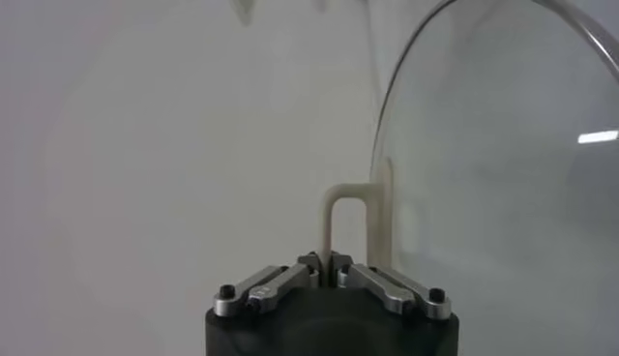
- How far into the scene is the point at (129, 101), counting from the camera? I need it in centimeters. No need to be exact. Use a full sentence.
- The z-distance from the camera to the point at (129, 101) is 55 centimeters.
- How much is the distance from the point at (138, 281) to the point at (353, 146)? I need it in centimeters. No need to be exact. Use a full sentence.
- The point at (138, 281) and the point at (353, 146) are 44 centimeters apart.
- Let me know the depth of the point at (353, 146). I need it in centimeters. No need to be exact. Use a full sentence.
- The point at (353, 146) is at a depth of 55 centimeters.
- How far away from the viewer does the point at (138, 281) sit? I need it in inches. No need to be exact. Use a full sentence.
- Measured from the camera, the point at (138, 281) is 22 inches away.
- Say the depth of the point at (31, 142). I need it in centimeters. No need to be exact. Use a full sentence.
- The point at (31, 142) appears at a camera distance of 54 centimeters.
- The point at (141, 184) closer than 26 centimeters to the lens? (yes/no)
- no
